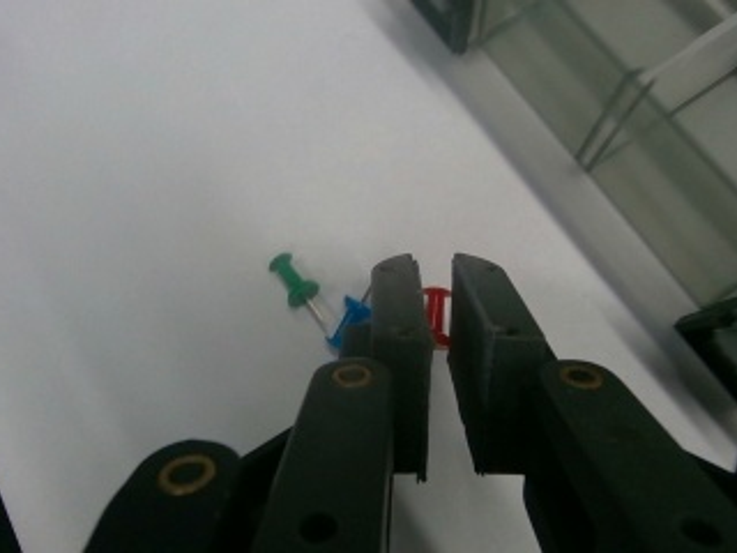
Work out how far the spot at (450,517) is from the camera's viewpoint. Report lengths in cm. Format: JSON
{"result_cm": 11.8}
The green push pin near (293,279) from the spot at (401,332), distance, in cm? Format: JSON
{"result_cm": 6.0}
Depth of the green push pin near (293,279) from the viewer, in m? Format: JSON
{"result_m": 0.133}
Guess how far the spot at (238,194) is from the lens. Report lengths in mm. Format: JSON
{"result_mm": 143}
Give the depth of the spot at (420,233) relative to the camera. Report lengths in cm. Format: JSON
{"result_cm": 13.5}
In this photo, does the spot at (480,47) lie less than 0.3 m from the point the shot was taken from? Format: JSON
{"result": true}
